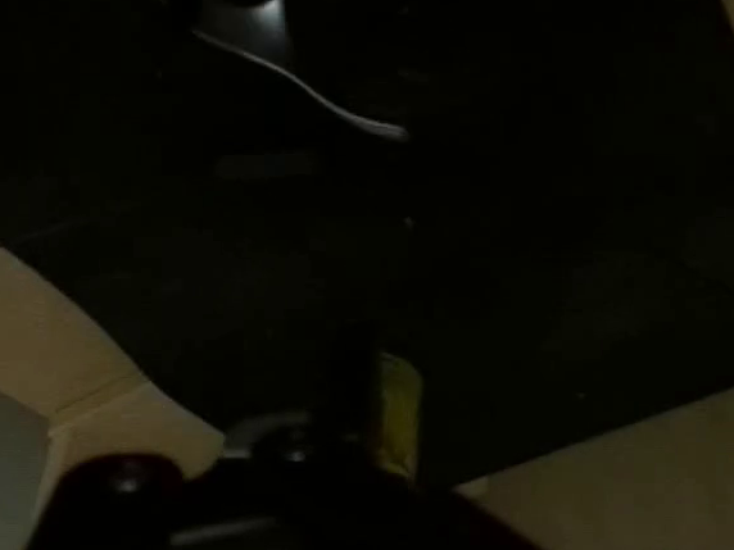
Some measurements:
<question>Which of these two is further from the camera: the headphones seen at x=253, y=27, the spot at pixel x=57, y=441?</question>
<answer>The spot at pixel x=57, y=441</answer>
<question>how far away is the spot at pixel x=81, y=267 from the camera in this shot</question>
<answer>~22.2 inches</answer>
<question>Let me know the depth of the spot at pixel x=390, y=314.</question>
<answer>~23.3 inches</answer>
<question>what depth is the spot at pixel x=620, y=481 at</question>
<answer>~26.3 inches</answer>
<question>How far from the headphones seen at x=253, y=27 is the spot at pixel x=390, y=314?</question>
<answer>~8.5 inches</answer>
